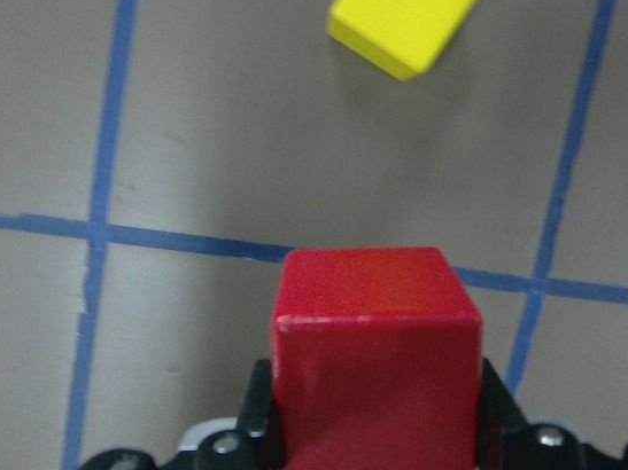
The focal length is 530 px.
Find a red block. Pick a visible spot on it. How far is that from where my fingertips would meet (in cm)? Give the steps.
Where the fingertips would meet: at (369, 387), depth ≈ 16.0 cm
Red block: at (377, 326), depth ≈ 12.6 cm
Forward = object depth - fingertip depth = 12.6 - 16.0 = -3.4 cm
Right of the fingertips ≈ -0.1 cm
Down from the fingertips ≈ -2.7 cm
Distance = √(forward² + right² + down²) = √((-3.4)² + (-0.1)² + (-2.7)²) = 4.3 cm
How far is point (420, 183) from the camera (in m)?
0.29
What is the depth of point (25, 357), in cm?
29.1
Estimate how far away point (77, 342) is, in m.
0.29
